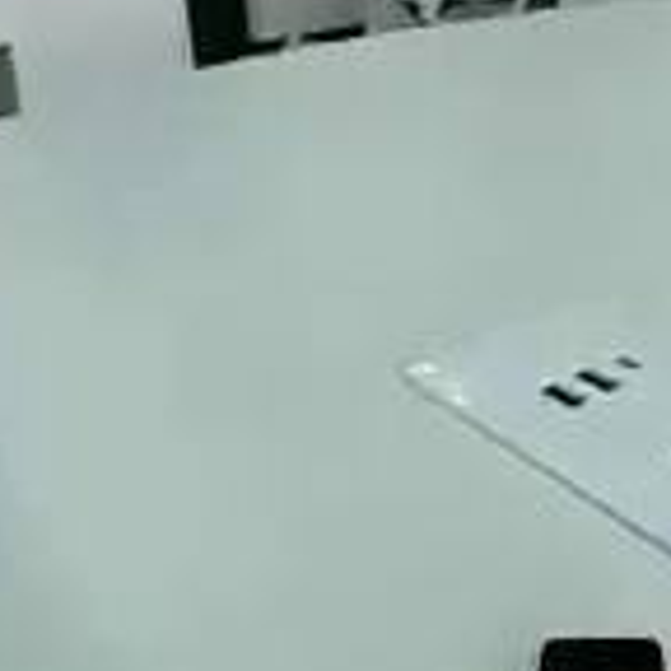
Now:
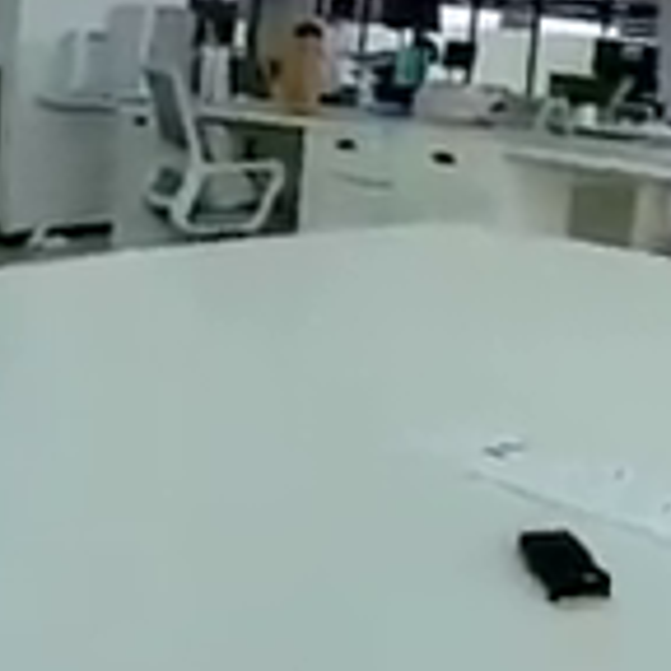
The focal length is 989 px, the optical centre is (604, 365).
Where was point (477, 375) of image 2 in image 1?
[608, 206]
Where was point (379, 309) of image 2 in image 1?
[515, 106]
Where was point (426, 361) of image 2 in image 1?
[541, 183]
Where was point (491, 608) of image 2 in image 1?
out of view
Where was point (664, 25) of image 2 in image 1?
out of view
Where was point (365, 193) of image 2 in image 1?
out of view
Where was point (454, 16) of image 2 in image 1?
out of view
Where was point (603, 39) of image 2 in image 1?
out of view
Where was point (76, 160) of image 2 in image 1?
out of view
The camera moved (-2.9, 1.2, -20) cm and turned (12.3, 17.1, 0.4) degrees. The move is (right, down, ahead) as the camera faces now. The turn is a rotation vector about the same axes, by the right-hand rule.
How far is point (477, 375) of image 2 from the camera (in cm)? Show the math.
In image 1: (608, 206)
Lens distortion: small
With the camera's turn undone = (608, 206) rotated by (-12.3, -17.1, -0.4) degrees = (304, 420)
Parallax in x = 304 − 477 = -173 px
Pixels from centre = 304 − 604 = -300 px
Depth = (focal length × move right − pixels from centre × move ahead) / parallax = (989 × (-2.9) − (-300) × (-20)) / (-173) = (-2868.1 − 6000) / (-173) = -8868.1 / (-173) = 51.3 cm
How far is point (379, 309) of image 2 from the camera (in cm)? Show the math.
In image 1: (515, 106)
Lens distortion: too large to triangulate
Depth ≈ 63.5 cm
